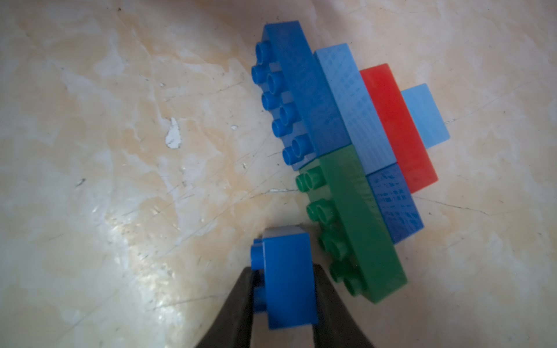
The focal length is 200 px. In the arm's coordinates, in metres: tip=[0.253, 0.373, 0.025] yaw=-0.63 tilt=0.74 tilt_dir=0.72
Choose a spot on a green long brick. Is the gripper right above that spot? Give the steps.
Green long brick: at (354, 237)
Going straight down, the gripper lands at: (281, 282)
Error right in the picture ≈ 0.030 m
Error up in the picture ≈ 0.020 m
Picture right, in the arm's axes = (cos(yaw), sin(yaw)) = (cos(-0.63), sin(-0.63)) = (0.808, -0.589)
Picture up, in the arm's axes = (-sin(yaw), cos(yaw)) = (0.589, 0.808)
Move = error right * picture right + error up * picture up = 0.030 * (0.808, -0.589) + 0.020 * (0.589, 0.808) = (0.036, -0.002) m
New position = tip + move = (0.253, 0.373) + (0.036, -0.002) = (0.289, 0.371) m
Length of the move = sqrt(0.036^2 + (-0.002)^2) = 0.036 m
Lined up (within 0.02 m)? 0.036 >= 0.02, so no
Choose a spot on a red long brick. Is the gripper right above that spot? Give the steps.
Red long brick: at (409, 149)
Going straight down, the gripper lands at: (281, 282)
Error right in the picture ≈ 0.063 m
Error up in the picture ≈ 0.062 m
Picture right, in the arm's axes = (cos(yaw), sin(yaw)) = (cos(-0.63), sin(-0.63)) = (0.808, -0.589)
Picture up, in the arm's axes = (-sin(yaw), cos(yaw)) = (0.589, 0.808)
Move = error right * picture right + error up * picture up = 0.063 * (0.808, -0.589) + 0.062 * (0.589, 0.808) = (0.087, 0.013) m
New position = tip + move = (0.253, 0.373) + (0.087, 0.013) = (0.340, 0.386) m
Length of the move = sqrt(0.087^2 + 0.013^2) = 0.088 m
Lined up (within 0.02 m)? 0.088 >= 0.02, so no
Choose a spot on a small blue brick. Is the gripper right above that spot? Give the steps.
Small blue brick: at (387, 183)
Going straight down, the gripper lands at: (281, 282)
Error right in the picture ≈ 0.048 m
Error up in the picture ≈ 0.044 m
Picture right, in the arm's axes = (cos(yaw), sin(yaw)) = (cos(-0.63), sin(-0.63)) = (0.808, -0.589)
Picture up, in the arm's axes = (-sin(yaw), cos(yaw)) = (0.589, 0.808)
Move = error right * picture right + error up * picture up = 0.048 * (0.808, -0.589) + 0.044 * (0.589, 0.808) = (0.065, 0.007) m
New position = tip + move = (0.253, 0.373) + (0.065, 0.007) = (0.318, 0.380) m
Length of the move = sqrt(0.065^2 + 0.007^2) = 0.065 m
Lined up (within 0.02 m)? 0.065 >= 0.02, so no
